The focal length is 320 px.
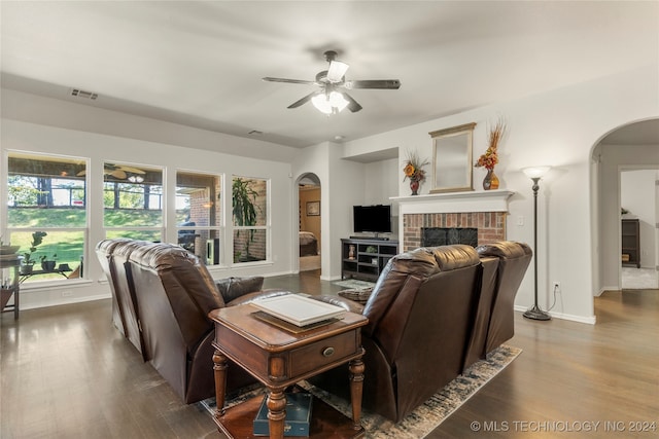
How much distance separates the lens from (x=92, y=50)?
3.04m

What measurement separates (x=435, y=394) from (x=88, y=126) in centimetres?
552

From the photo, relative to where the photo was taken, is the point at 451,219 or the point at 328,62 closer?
the point at 328,62

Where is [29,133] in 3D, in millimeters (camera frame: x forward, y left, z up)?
(4281, 3993, 1151)

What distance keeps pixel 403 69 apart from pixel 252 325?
309cm

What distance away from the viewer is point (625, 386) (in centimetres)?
223

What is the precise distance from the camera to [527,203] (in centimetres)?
416

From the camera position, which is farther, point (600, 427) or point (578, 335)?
point (578, 335)

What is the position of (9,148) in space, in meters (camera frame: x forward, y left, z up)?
(4.17, 4.14, 0.92)

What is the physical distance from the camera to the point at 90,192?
15.7 feet

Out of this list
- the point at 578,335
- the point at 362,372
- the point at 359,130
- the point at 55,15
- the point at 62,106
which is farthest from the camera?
the point at 359,130

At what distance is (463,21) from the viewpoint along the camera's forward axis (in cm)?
262

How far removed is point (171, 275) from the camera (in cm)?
175

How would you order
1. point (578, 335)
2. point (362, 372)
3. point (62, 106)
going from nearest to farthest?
point (362, 372)
point (578, 335)
point (62, 106)

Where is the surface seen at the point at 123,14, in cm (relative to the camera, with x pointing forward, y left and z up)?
(252, 162, 160)

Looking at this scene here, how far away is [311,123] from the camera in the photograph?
17.4ft

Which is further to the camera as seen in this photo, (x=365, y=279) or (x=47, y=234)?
(x=365, y=279)

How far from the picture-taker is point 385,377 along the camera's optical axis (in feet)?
5.58

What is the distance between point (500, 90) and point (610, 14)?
147cm

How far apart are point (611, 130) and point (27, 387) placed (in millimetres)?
5799

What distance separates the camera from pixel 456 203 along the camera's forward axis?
472 centimetres

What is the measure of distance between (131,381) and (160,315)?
0.73m

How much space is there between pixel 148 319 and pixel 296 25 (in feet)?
8.38
